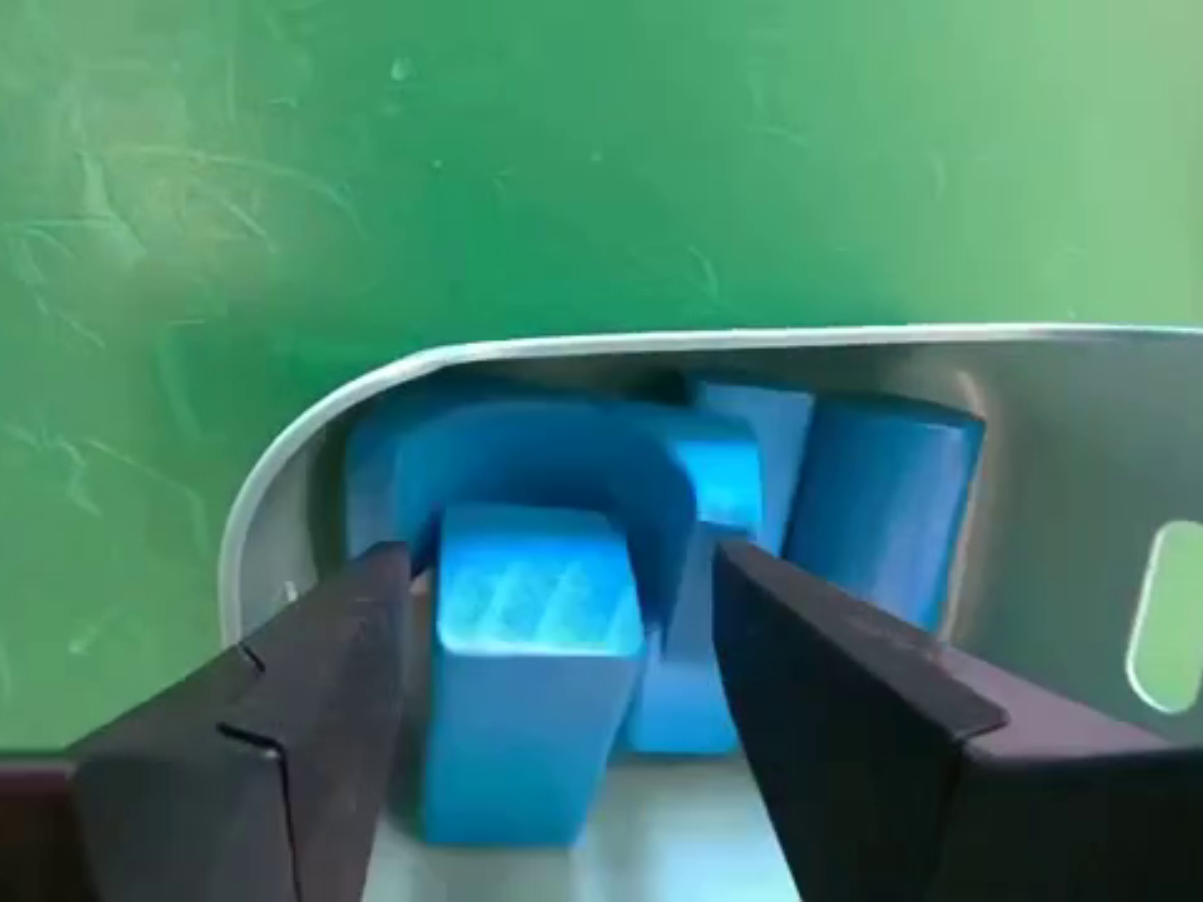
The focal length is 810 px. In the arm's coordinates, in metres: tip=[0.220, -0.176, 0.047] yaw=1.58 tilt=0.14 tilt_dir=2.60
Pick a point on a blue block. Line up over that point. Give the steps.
Blue block: pixel (520, 662)
Where the gripper would land: (559, 548)
Error right in the picture ≈ -0.007 m
Error up in the picture ≈ -0.012 m
Picture right, in the arm's axes = (cos(yaw), sin(yaw)) = (cos(1.58), sin(1.58)) = (-0.009, 1.000)
Picture up, in the arm's axes = (-sin(yaw), cos(yaw)) = (-1.000, -0.009)
Move = error right * picture right + error up * picture up = -0.007 * (-0.009, 1.000) + (-0.012) * (-1.000, -0.009) = (0.012, -0.007) m
New position = tip + move = (0.220, -0.176) + (0.012, -0.007) = (0.232, -0.183) m
Length of the move = sqrt(0.012^2 + (-0.007)^2) = 0.014 m
Lined up before the move (within 0.02 m)? 0.014 < 0.02, so yes
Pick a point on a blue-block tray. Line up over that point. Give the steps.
Blue-block tray: pixel (1109, 404)
Where the gripper would land: (559, 548)
Error right in the picture ≈ 0.098 m
Error up in the picture ≈ 0.017 m
Picture right, in the arm's axes = (cos(yaw), sin(yaw)) = (cos(1.58), sin(1.58)) = (-0.009, 1.000)
Picture up, in the arm's axes = (-sin(yaw), cos(yaw)) = (-1.000, -0.009)
Move = error right * picture right + error up * picture up = 0.098 * (-0.009, 1.000) + 0.017 * (-1.000, -0.009) = (-0.018, 0.098) m
New position = tip + move = (0.220, -0.176) + (-0.018, 0.098) = (0.202, -0.078) m
Length of the move = sqrt((-0.018)^2 + 0.098^2) = 0.100 m
Lined up before the move (within 0.02 m)? 0.100 >= 0.02, so no
